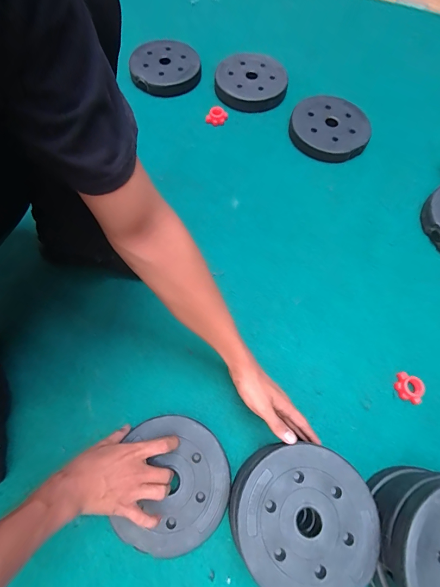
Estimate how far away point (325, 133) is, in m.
0.744
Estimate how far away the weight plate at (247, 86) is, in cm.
81.6
